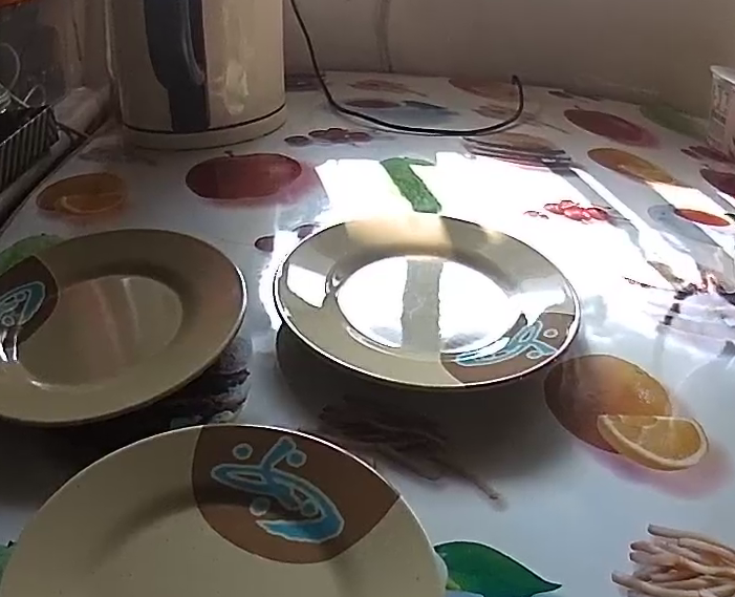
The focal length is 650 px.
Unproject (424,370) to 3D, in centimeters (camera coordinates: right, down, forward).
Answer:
(2.4, 3.0, 26.8)

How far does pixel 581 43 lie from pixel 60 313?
640mm

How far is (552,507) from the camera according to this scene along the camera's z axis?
0.757 ft

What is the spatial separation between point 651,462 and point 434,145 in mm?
338

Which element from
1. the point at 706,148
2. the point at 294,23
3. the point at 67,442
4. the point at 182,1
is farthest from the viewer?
the point at 294,23

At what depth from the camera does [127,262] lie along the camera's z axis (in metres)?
0.336

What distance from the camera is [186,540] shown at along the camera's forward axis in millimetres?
208

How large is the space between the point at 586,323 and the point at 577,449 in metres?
0.093

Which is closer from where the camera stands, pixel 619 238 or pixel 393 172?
pixel 619 238

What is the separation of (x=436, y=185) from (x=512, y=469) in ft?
0.834

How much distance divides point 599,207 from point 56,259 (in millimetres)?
362

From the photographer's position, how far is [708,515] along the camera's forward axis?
0.229m

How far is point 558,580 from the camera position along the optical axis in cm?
20.4

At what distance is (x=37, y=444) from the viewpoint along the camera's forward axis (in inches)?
9.66

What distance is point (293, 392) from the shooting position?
0.905 feet

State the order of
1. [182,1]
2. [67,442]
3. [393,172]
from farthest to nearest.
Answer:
[393,172] → [182,1] → [67,442]

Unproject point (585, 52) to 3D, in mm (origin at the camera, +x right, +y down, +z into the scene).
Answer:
(255, -299, 696)

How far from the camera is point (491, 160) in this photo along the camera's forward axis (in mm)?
499

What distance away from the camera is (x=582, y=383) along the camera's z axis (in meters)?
0.290

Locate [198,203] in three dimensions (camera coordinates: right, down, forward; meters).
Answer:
(-0.111, -0.066, 0.420)

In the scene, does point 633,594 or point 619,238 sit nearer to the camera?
point 633,594

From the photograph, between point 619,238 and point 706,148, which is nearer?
point 619,238

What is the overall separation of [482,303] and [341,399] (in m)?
0.094
